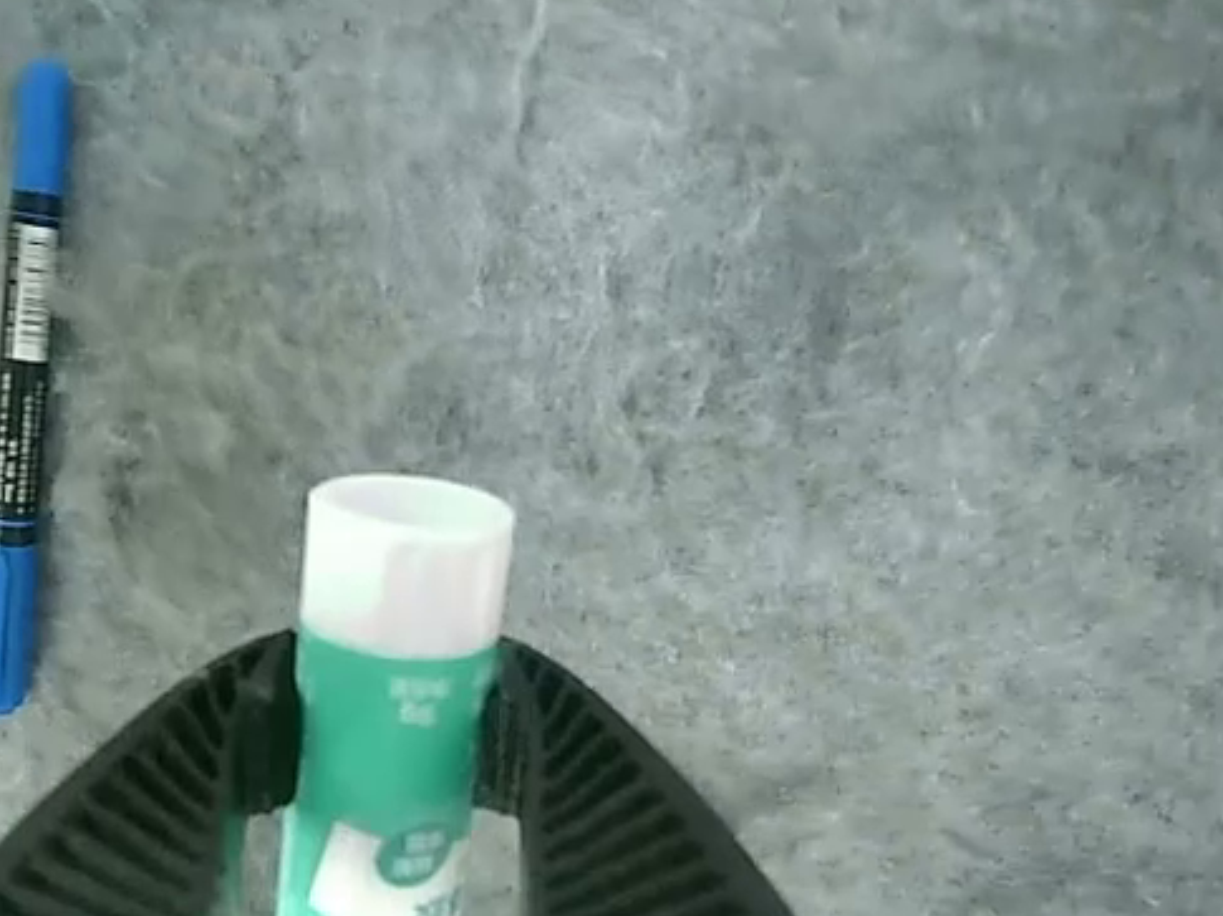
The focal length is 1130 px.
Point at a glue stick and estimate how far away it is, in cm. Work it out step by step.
Position in the image: (376, 791)
Edge pixels: (299, 780), (472, 795)
Size in the image = √((472 − 299)² + (795 − 780)²) = 174 px
Real size ≈ 1.9 cm
Depth = focal length × real size / size in the image = 1130 × 1.9 / 174 = 12.3 cm
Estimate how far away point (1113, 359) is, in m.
0.225
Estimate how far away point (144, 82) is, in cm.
23.7
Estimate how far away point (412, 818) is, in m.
0.119
